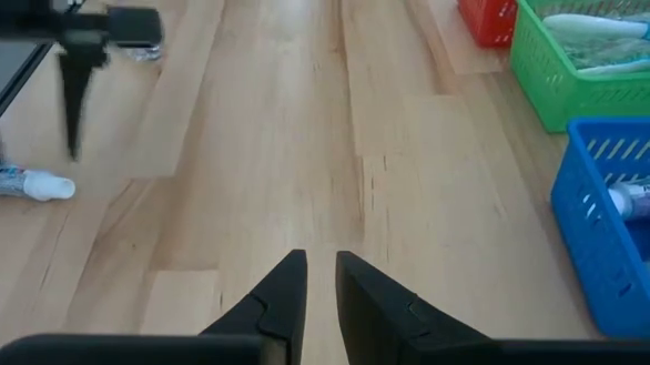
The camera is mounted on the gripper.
Q1. I need to line up with the toothbrush at (572, 23). How far sideways? Roughly is fine.
A1. 0.19 m right.

Q2. How far in the gripper's pointing direction does the toothbrush at (572, 23) lie beyond the fingertips? Roughly is fine.
A2. Approximately 0.20 m.

Q3. Estimate the gripper-frame move that brings the fingertips to the blue bin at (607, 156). Roughly is fine.
A3. 0.17 m right; 0.01 m up; 0.11 m forward.

